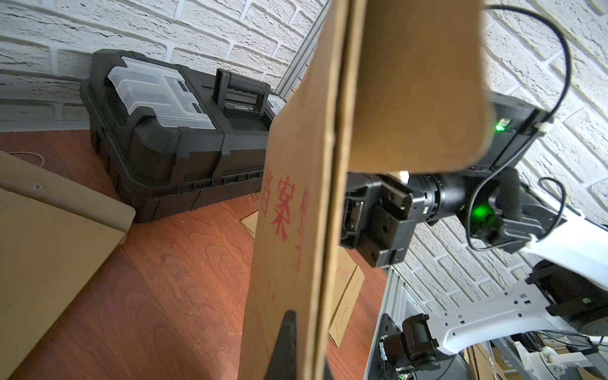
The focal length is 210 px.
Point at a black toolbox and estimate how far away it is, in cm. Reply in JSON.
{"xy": [180, 123], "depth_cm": 29.5}
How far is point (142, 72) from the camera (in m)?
0.30
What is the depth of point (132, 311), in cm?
29.3
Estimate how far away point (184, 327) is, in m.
0.32
